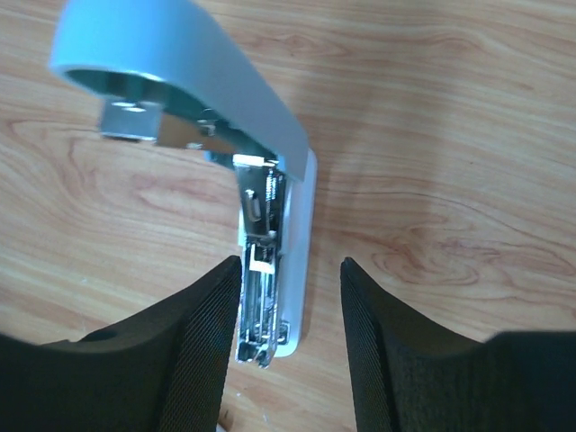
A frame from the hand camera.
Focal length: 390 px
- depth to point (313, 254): 0.18 m
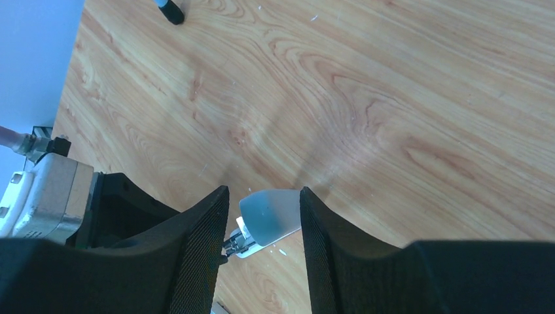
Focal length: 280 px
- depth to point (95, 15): 0.46 m
